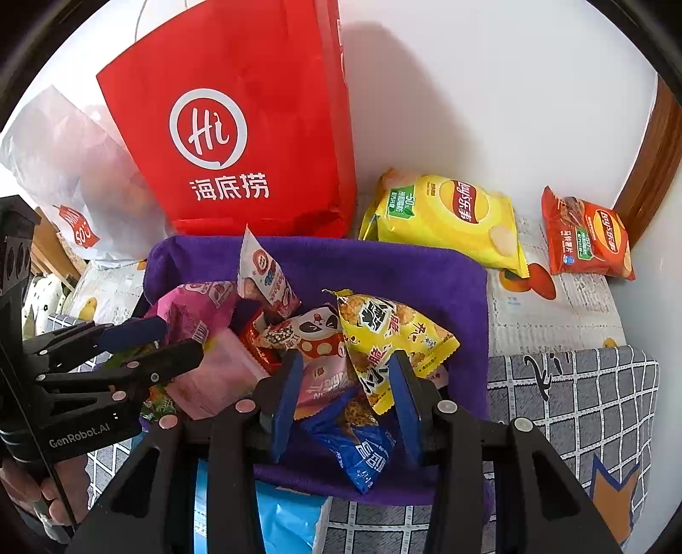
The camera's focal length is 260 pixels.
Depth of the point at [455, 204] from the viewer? The point at [455, 204] lies at roughly 0.254 meters from the camera.
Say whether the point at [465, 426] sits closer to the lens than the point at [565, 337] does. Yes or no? yes
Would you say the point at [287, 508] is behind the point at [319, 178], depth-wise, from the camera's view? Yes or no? no
